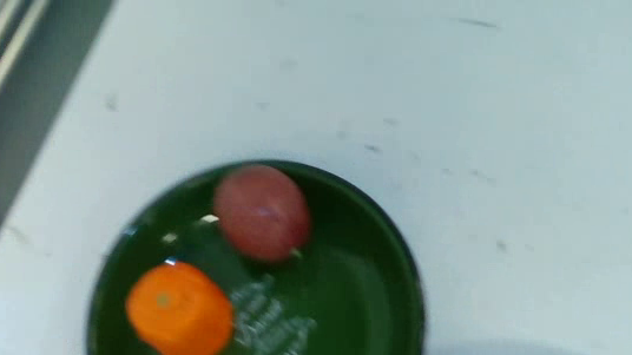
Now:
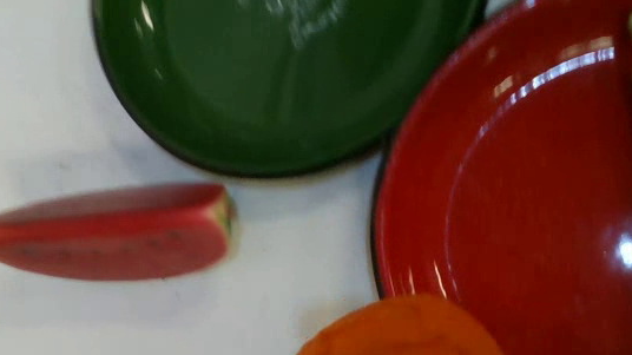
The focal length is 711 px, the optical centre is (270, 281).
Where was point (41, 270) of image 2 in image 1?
out of view
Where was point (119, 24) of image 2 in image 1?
[112, 330]
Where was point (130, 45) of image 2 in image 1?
[117, 349]
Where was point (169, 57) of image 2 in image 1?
out of view
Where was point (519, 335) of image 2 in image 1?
out of view
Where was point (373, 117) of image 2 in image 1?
out of view
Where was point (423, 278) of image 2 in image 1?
out of view
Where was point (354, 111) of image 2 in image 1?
out of view
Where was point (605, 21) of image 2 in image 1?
out of view
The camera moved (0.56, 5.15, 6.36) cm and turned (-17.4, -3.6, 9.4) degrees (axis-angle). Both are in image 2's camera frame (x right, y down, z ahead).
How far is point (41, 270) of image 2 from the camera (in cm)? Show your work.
In image 1: out of view, so can't triangulate
Estimated depth ~ 41.5 cm
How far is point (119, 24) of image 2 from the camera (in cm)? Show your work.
In image 1: (112, 330)
Lens distortion: small
Without the rotation = (112, 330) rotated by (17.4, 3.6, -9.4) degrees = (148, 135)
Parallax in y = 135 - 24 = 111 px
Pixels from centre = 135 - 281 = -146 px
Depth = (focal length * move down - pixels from centre * move ahead) / parallax = (711 * 5.15 - (-146) * 6.36) / 111 = (3661.65 - (-928.56)) / 111 = 4590.21 / 111 = 41.4 cm
